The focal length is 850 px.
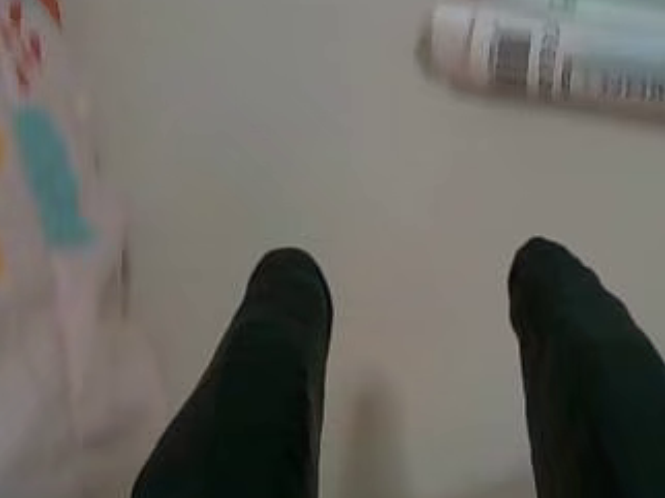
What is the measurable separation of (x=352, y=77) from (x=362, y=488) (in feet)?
0.354

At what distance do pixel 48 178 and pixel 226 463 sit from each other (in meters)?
0.142

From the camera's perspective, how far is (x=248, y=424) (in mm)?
72

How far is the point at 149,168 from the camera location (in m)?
0.245

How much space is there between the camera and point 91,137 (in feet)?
0.768

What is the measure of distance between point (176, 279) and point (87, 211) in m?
0.036

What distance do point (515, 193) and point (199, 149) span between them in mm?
90

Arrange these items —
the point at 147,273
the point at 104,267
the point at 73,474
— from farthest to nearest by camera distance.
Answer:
the point at 147,273
the point at 104,267
the point at 73,474

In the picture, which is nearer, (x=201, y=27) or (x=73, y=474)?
(x=73, y=474)

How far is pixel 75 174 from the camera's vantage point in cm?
20.7

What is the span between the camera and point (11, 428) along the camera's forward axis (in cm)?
16.1

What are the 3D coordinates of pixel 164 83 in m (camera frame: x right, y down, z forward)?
(-0.050, -0.050, 0.252)

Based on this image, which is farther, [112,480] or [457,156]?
[457,156]

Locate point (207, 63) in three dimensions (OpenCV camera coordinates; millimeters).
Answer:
(-37, -55, 249)

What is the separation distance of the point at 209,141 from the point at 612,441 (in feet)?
0.614

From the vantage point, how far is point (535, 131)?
213mm

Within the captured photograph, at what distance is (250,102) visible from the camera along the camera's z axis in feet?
0.790

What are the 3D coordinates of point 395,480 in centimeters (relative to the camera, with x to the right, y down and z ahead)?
(1.5, 5.4, 20.4)

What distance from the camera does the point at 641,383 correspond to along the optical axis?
0.075 metres

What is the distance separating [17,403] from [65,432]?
0.012 metres

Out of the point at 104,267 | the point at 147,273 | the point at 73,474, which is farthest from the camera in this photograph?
the point at 147,273

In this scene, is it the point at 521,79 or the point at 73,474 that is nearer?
the point at 73,474

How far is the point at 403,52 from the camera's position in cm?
22.9
